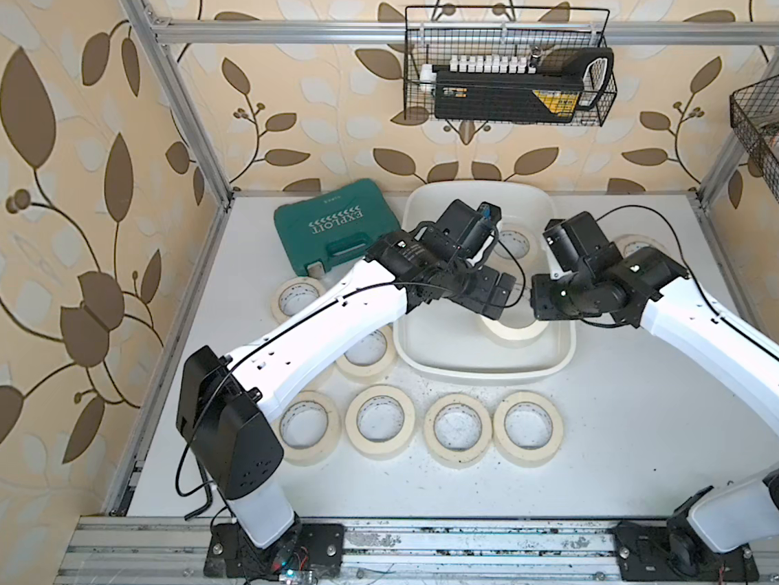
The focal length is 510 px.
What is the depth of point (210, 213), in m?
1.257
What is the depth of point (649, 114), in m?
1.103
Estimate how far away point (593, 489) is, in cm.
82.2
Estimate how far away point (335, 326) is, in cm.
48.8
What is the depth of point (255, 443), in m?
0.432
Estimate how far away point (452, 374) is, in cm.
85.0
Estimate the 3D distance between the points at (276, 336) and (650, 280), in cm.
39.4
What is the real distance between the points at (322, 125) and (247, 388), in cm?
78.4
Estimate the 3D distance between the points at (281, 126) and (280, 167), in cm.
12.6
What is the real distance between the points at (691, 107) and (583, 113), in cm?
34.2
